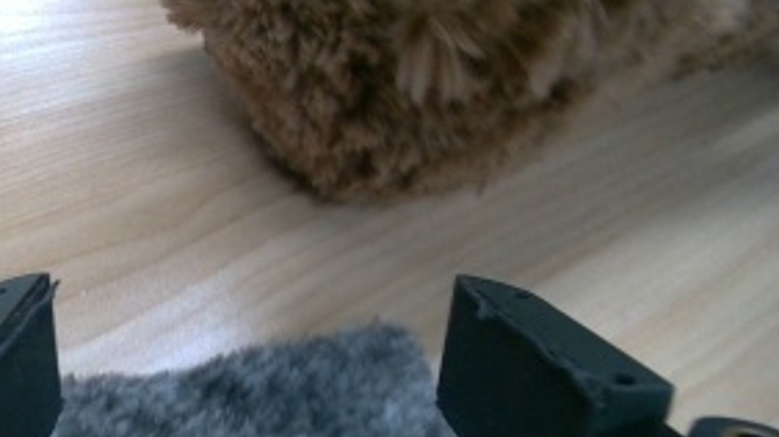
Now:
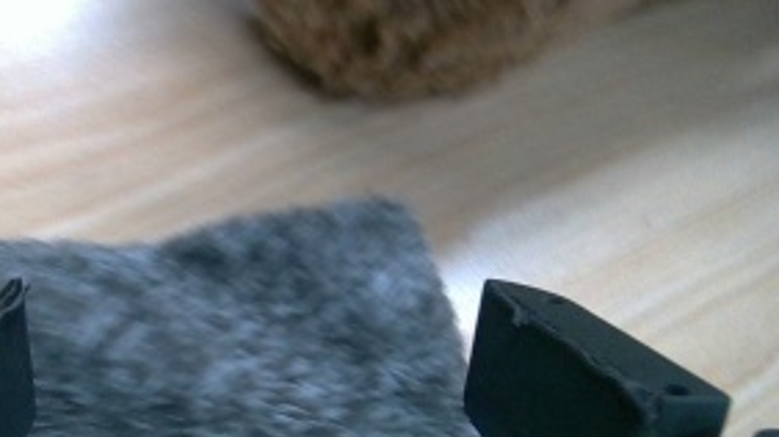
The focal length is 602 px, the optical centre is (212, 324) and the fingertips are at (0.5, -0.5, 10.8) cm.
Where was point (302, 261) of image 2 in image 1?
[317, 392]
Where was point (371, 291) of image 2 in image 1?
[383, 422]
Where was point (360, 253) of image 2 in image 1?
[370, 383]
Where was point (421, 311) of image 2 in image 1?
out of view
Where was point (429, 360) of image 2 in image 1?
out of view
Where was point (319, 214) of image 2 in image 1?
[330, 345]
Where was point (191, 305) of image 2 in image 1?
out of view
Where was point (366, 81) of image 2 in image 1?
[360, 192]
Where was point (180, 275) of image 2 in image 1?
[206, 408]
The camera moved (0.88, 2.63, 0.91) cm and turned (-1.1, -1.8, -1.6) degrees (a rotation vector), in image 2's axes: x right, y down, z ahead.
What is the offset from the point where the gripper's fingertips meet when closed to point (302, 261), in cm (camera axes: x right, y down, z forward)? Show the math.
In image 1: (317, 392)
Lens distortion: small
Without the rotation = (317, 392) rotated by (1.1, 1.8, 1.6) degrees = (335, 384)
Parallax in y = 384 - 261 = 123 px
Pixels from centre = 384 - 324 = 60 px
Depth = (focal length * move down - pixels from centre * move ahead) / parallax = (602 * 2.63 - 60 * 0.91) / 123 = (1583.26 - 54.6) / 123 = 1528.66 / 123 = 12.4 cm
Right of the camera = (x - centre x) * depth / focal length = (302 - 212) * 12.4 / 602 = 1.9 cm
Down from the camera = (y - centre y) * depth / focal length = (261 - 324) * 12.4 / 602 = -1.3 cm
From the fingertips = (right, down, depth) - fingertips = (1.9, -1.3, 12.4) - (0.5, -0.5, 10.8) = (1.4, -0.8, 1.6) cm
Between the fingers? no
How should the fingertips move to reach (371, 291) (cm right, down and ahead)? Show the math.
In image 1: (383, 422)
Lens distortion: small
Without the rotation = (383, 422) rotated by (1.1, 1.8, 1.6) degrees = (400, 416)
Parallax in y = 416 - 291 = 125 px
Pixels from centre = 416 - 324 = 92 px
Depth = (focal length * move down - pixels from centre * move ahead) / parallax = (602 * 2.63 - 92 * 0.91) / 125 = (1583.26 - 83.72) / 125 = 1499.54 / 125 = 12.0 cm
Right of the camera = (x - centre x) * depth / focal length = (371 - 212) * 12.0 / 602 = 3.2 cm
Down from the camera = (y - centre y) * depth / focal length = (291 - 324) * 12.0 / 602 = -0.7 cm
From the fingertips = (right, down, depth) - fingertips = (3.2, -0.7, 12.0) - (0.5, -0.5, 10.8) = (2.7, -0.2, 1.2) cm
Between the fingers? maybe
